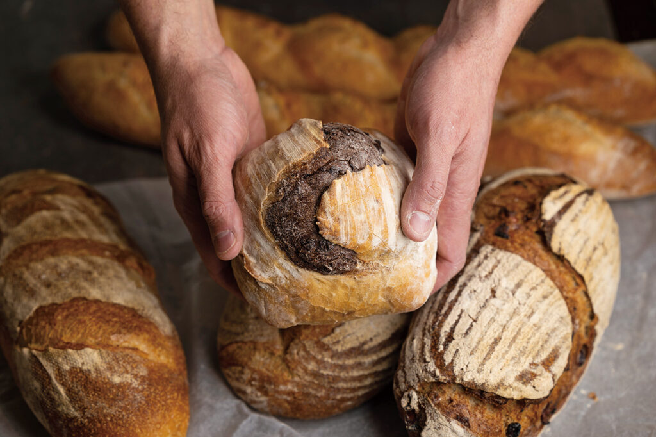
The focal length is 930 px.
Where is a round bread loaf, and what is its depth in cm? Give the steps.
Location: (328, 227)
Edges: (289, 129), (364, 316)
Size in pixels = √((364 − 289)² + (316 − 129)²) = 201 px
Physical size ≈ 14.1 cm
Depth = focal length × physical size ÷ size in pixels = 930 × 14.1 ÷ 201 = 65.2 cm
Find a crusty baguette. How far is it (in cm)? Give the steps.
Location: (138, 115)
Edges: (56, 86), (392, 118)
Size in pixels = √((392 − 56)² + (118 − 86)²) = 338 px
Physical size ≈ 37.1 cm
Depth = focal length × physical size ÷ size in pixels = 930 × 37.1 ÷ 338 = 102.1 cm
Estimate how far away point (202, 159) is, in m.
0.675
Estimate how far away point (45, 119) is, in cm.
111.8
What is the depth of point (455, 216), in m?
0.698
